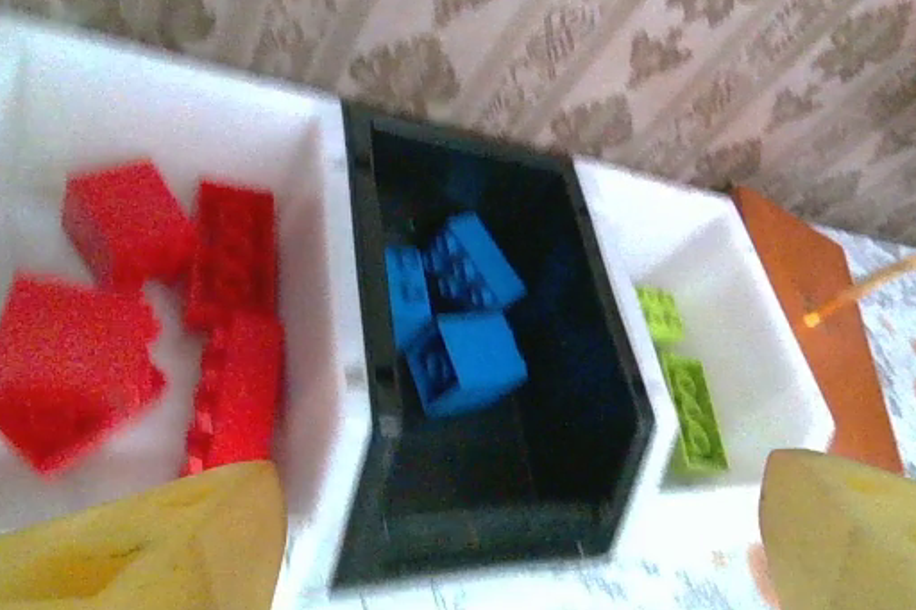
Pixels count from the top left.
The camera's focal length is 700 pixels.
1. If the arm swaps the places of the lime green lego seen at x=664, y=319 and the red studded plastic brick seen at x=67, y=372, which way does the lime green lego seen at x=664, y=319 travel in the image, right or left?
left
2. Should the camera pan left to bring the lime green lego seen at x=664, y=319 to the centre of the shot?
no
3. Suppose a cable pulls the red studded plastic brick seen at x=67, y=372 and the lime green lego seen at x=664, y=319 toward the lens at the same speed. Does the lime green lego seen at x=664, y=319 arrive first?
no
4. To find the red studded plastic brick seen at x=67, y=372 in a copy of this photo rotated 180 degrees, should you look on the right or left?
right
